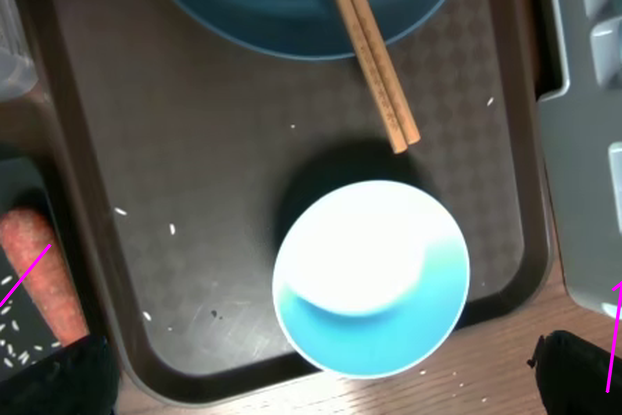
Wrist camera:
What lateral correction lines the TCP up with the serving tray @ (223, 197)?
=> left by 2.5 inches
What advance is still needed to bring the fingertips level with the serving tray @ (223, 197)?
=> 7.4 inches
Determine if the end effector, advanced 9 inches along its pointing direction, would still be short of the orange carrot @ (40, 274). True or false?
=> false
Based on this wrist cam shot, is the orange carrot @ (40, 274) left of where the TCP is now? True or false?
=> true
